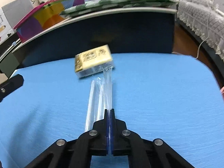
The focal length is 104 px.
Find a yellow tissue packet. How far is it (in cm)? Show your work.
Pixel: (93, 62)
Edges: (74, 67), (111, 55)
Span in the image = √((111 - 74)² + (67 - 55)²) = 39 px
Physical span ≈ 7.3 cm
Depth = focal length × physical span / span in the image = 104 × 7.3 / 39 = 19.5 cm
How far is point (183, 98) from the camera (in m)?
0.13
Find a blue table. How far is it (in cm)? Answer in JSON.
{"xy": [160, 94], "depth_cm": 14.0}
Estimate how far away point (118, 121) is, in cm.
9.8
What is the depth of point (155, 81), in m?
0.16
